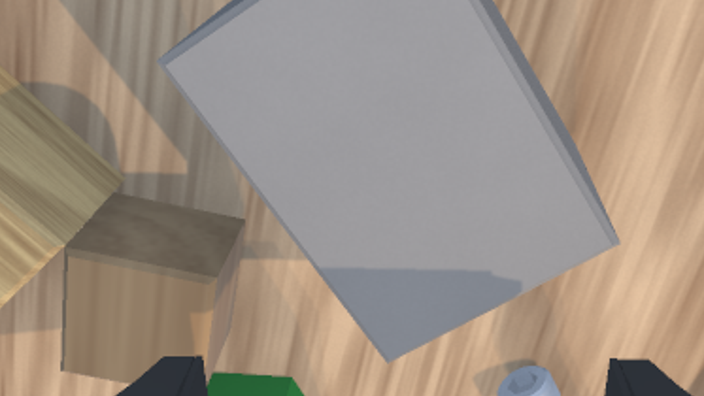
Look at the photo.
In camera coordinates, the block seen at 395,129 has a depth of 14.0 centimeters.
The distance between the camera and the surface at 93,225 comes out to 19.4 centimeters.
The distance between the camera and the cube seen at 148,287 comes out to 18.4 centimeters.
